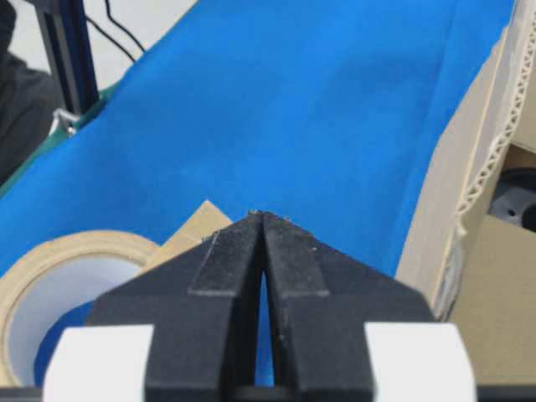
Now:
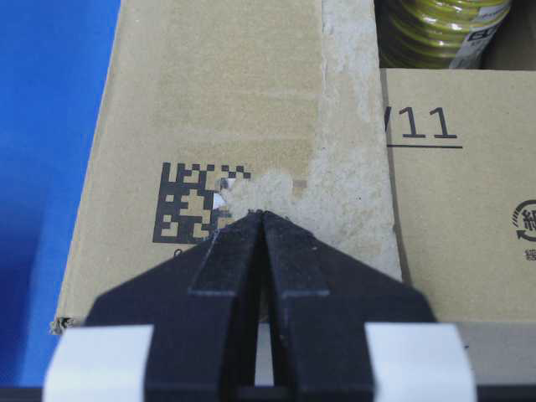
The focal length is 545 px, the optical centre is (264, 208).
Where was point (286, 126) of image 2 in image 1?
out of view
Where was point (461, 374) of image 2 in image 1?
on the gripper
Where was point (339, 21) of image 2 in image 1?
out of view
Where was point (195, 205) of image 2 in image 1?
out of view
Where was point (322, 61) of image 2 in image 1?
out of view
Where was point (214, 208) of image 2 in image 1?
out of view
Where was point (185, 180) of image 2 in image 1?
out of view
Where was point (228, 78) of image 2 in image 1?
out of view
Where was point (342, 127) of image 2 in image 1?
out of view
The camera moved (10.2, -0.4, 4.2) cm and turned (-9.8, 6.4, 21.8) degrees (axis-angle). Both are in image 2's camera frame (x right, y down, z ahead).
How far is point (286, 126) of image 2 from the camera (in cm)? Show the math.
Match in image 1: out of view, so can't triangulate
Estimated depth: about 16.5 cm
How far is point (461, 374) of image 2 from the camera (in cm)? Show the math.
Match in image 1: it moves with the camera, so can't triangulate
Estimated depth: about 7.7 cm
